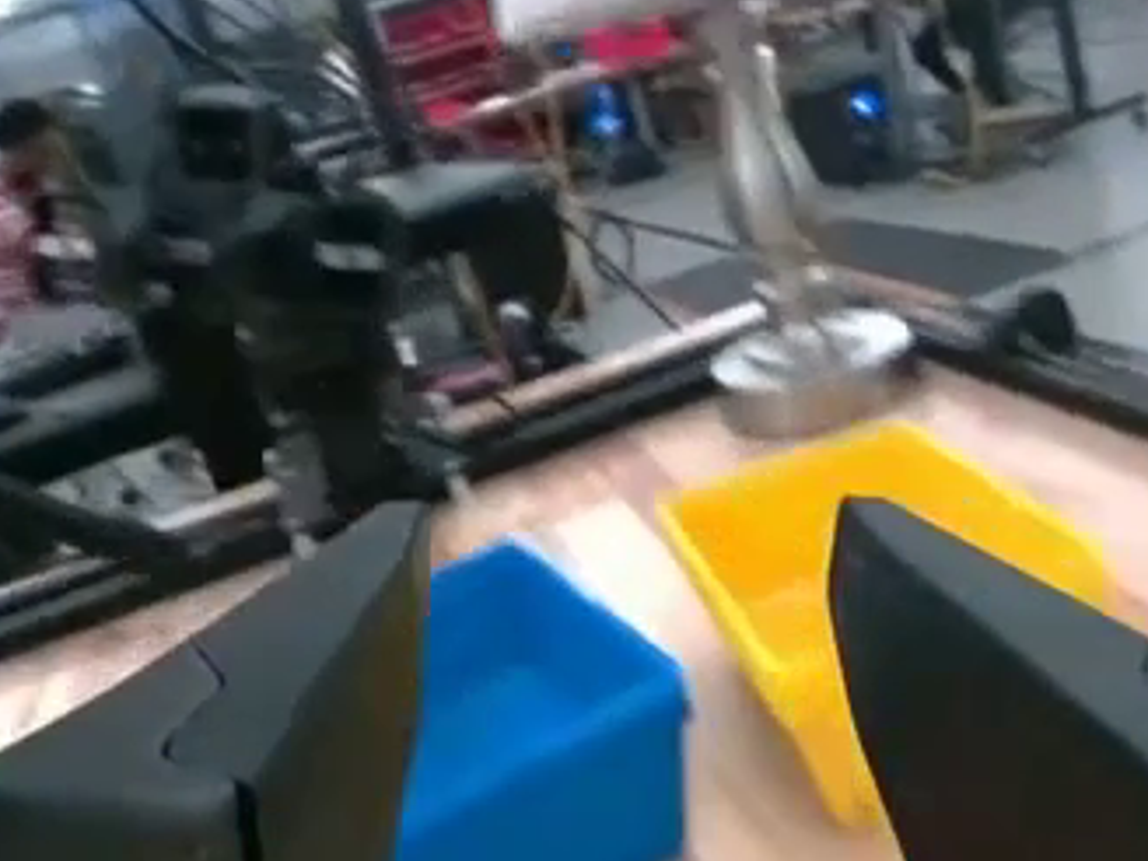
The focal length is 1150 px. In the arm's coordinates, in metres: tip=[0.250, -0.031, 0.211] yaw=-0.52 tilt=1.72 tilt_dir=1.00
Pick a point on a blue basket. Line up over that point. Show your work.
Blue basket: at (540, 820)
Where the gripper would land: below the picture
Gap right in the picture ~ -0.053 m
Gap up in the picture ~ 0.203 m
Picture right, in the arm's axes = (cos(yaw), sin(yaw)) = (cos(-0.52), sin(-0.52)) = (0.868, -0.497)
Picture up, in the arm's axes = (-sin(yaw), cos(yaw)) = (0.497, 0.868)
Move = gap right * picture right + gap up * picture up = -0.053 * (0.868, -0.497) + 0.203 * (0.497, 0.868) = (0.055, 0.203) m
New position = tip + move = (0.250, -0.031) + (0.055, 0.203) = (0.305, 0.172) m
Length of the move = sqrt(0.055**2 + 0.203**2) = 0.210 m
Lined up before the move (within 0.02 m)? 0.210 >= 0.02, so no
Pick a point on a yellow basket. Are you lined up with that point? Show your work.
Yellow basket: at (750, 523)
Where the gripper would land: below the picture
Gap right in the picture ~ 0.045 m
Gap up in the picture ~ 0.358 m
Picture right, in the arm's axes = (cos(yaw), sin(yaw)) = (cos(-0.52), sin(-0.52)) = (0.868, -0.497)
Picture up, in the arm's axes = (-sin(yaw), cos(yaw)) = (0.497, 0.868)
Move = gap right * picture right + gap up * picture up = 0.045 * (0.868, -0.497) + 0.358 * (0.497, 0.868) = (0.217, 0.288) m
New position = tip + move = (0.250, -0.031) + (0.217, 0.288) = (0.467, 0.257) m
Length of the move = sqrt(0.217**2 + 0.288**2) = 0.361 m
Lined up (within 0.02 m)? 0.361 >= 0.02, so no
